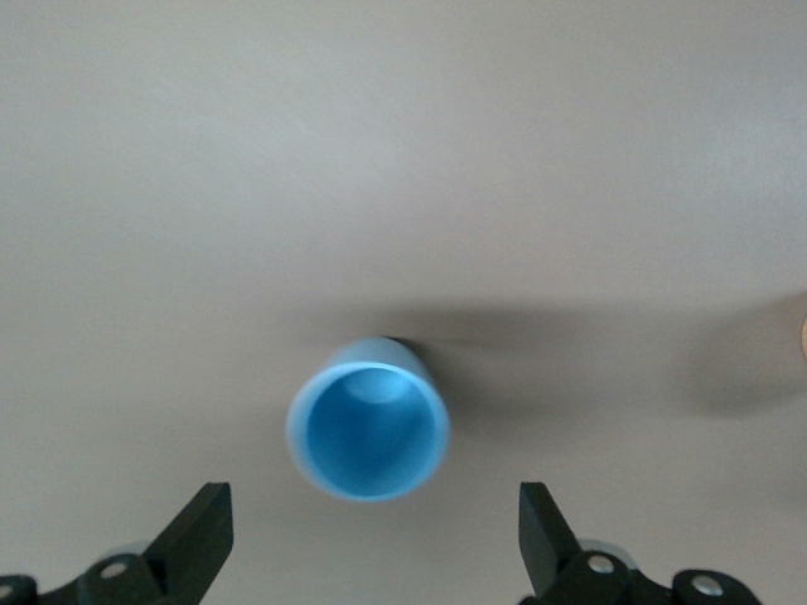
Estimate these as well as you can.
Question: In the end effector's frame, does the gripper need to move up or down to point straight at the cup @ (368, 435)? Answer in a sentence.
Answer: To aim directly at the cup @ (368, 435), the end effector must shift, in its own frame, down.

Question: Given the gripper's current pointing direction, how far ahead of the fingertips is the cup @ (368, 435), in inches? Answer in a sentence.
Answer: The fingertips would draw even with the cup @ (368, 435) after a forward move of 6.3 in.

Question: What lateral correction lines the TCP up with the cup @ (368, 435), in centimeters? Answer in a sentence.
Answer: Measured left/right from the fingertips, the cup @ (368, 435) sits 1.6 cm to the left.

